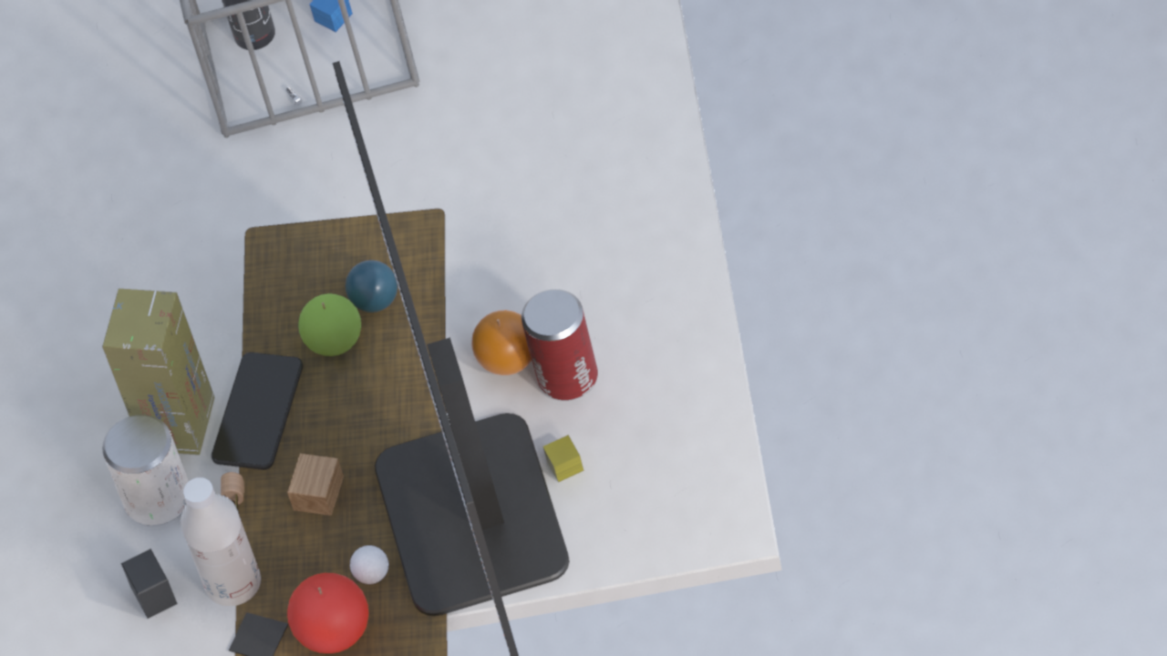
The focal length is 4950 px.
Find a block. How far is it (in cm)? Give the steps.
Location: (315, 484)
Edge pixels: (307, 511), (324, 456)
Apparent size = sqrt((324 - 307)^2 + (511 - 456)^2) = 58 px
Actual size: about 6.1 cm
Distance from the camera = focal length * actual size / apparent size = 4950 * 6.1 / 58 = 520.6 cm
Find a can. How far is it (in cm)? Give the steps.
Location: (560, 344)
Edge pixels: (530, 352), (589, 337)
Apparent size = sqrt((589 - 530)^2 + (352 - 337)^2) = 61 px
Actual size: about 6.4 cm
Distance from the camera = focal length * actual size / apparent size = 4950 * 6.4 / 61 = 519.3 cm
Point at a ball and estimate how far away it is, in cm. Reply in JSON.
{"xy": [369, 564], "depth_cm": 515.3}
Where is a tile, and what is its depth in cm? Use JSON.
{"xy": [258, 636], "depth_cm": 516.3}
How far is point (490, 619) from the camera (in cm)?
516.0
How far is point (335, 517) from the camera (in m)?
5.24
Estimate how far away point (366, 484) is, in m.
5.26
